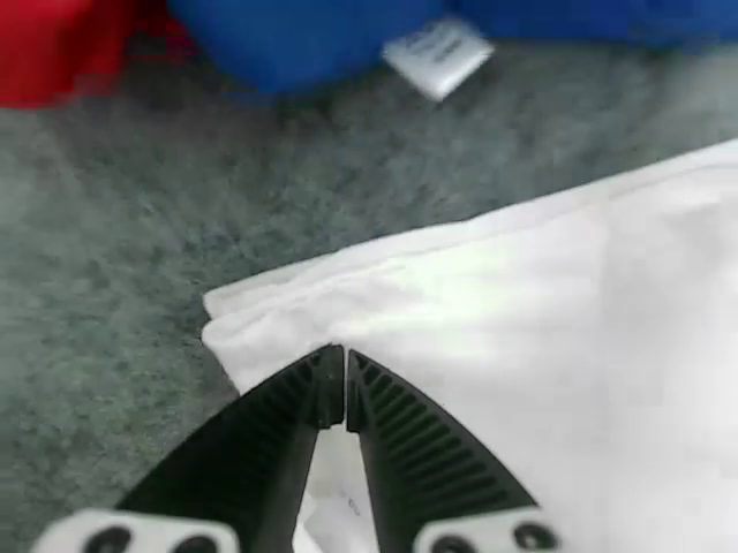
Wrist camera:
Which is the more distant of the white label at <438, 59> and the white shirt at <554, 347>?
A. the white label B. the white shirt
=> B
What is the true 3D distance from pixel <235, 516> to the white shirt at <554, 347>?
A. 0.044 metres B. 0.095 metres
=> B
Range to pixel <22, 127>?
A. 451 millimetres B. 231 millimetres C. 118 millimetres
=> C
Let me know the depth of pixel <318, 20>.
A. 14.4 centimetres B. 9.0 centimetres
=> B
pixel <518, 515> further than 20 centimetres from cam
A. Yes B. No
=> B
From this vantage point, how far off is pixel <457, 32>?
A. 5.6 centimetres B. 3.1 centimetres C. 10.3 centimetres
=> C
